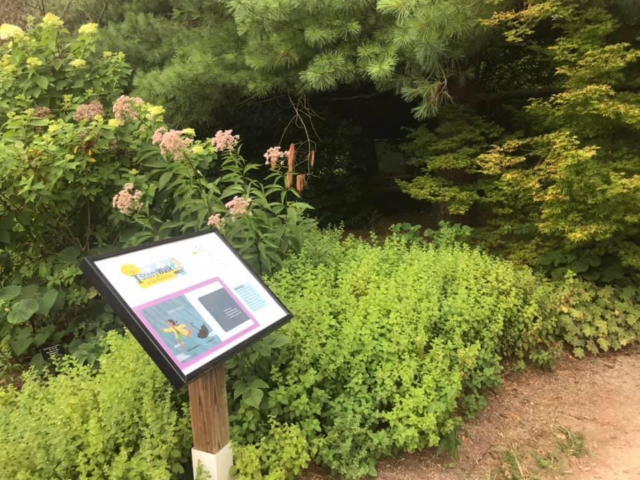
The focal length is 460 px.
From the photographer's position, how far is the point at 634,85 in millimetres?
4016

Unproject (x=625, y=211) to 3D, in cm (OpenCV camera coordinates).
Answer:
(263, -25, 395)

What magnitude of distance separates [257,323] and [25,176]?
2.16 meters

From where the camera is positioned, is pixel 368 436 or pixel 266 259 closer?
pixel 368 436

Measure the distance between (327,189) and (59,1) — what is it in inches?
188

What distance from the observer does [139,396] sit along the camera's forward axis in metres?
2.24

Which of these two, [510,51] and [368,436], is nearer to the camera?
[368,436]

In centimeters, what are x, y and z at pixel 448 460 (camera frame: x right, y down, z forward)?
(72, 123, 257)

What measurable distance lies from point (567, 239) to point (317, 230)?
2382 millimetres

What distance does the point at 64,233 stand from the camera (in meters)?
3.76

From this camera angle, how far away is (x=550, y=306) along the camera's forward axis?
3.76 meters

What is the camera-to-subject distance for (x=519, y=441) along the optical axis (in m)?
2.78

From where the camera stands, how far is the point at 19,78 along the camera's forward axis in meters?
3.73

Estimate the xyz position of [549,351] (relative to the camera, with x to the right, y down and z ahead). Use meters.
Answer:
(1.84, 0.89, 3.67)

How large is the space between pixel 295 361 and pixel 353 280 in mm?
1028

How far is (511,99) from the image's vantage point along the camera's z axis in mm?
6289

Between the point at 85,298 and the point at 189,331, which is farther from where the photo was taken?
the point at 85,298

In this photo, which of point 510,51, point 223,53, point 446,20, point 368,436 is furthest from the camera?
point 510,51

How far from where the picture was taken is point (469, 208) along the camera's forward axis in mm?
5719

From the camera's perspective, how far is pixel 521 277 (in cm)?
385

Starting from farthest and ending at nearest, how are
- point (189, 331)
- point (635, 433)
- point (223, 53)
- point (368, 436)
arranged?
point (223, 53)
point (635, 433)
point (368, 436)
point (189, 331)

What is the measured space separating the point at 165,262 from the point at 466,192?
386 centimetres

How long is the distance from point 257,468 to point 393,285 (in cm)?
158
